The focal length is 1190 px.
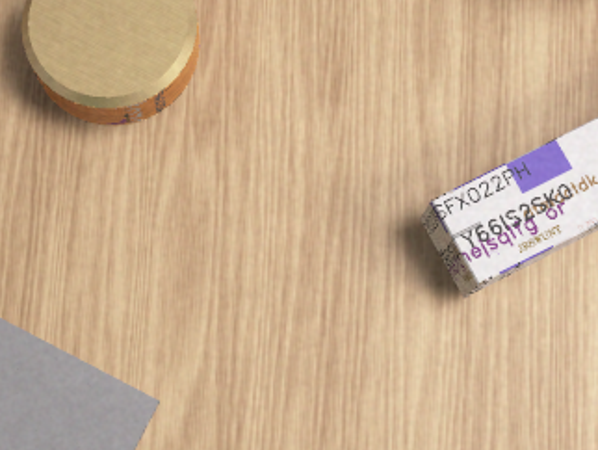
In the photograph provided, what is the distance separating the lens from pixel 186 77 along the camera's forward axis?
0.583 meters

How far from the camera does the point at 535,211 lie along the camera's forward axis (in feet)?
1.807

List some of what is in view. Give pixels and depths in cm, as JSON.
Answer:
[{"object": "can", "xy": [112, 32], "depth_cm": 56.5}]

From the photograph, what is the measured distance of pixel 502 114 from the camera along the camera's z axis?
23.65 inches

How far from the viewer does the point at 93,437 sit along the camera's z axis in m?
0.550

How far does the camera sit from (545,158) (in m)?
0.556
